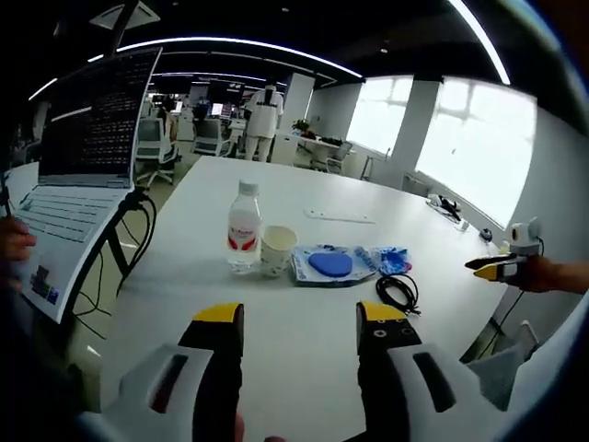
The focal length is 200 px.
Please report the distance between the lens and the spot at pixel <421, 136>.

98.0 in

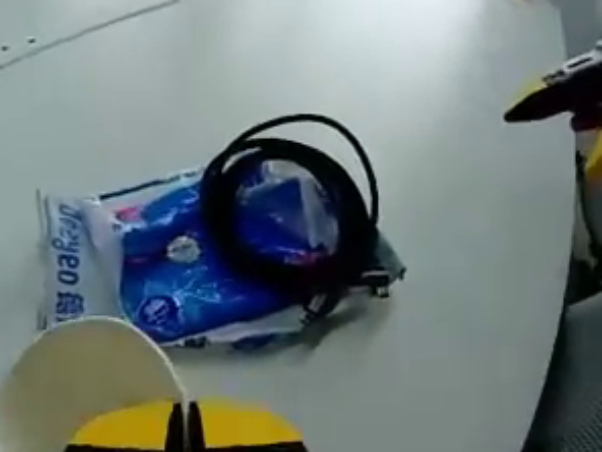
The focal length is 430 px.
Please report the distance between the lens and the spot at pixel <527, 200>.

15.7 in

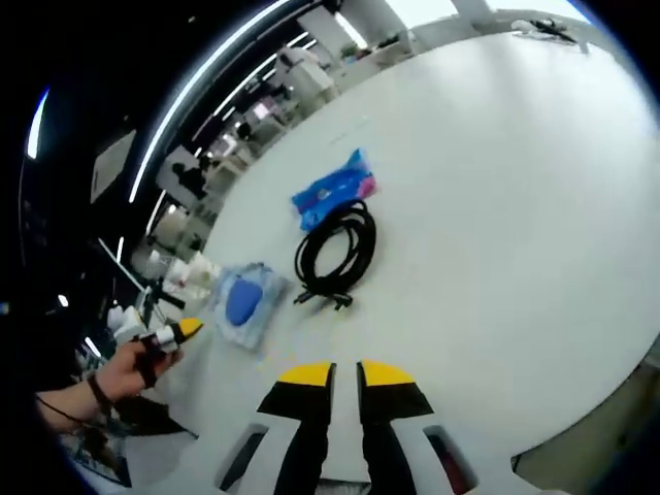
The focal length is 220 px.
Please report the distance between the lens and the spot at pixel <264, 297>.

10.1 in

